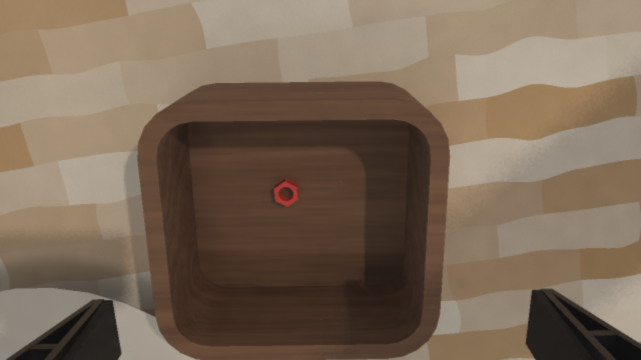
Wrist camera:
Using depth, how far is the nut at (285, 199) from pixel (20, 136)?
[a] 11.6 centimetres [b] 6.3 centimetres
a

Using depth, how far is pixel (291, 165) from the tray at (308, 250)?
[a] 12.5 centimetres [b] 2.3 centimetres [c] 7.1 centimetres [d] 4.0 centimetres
d

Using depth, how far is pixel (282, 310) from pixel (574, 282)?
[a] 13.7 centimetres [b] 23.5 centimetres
a

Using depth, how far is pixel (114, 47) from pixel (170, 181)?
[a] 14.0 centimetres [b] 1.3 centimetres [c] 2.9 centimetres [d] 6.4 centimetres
d

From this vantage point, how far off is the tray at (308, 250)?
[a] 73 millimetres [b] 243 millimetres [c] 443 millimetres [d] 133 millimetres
b

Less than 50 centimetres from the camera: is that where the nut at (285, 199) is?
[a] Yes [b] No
a

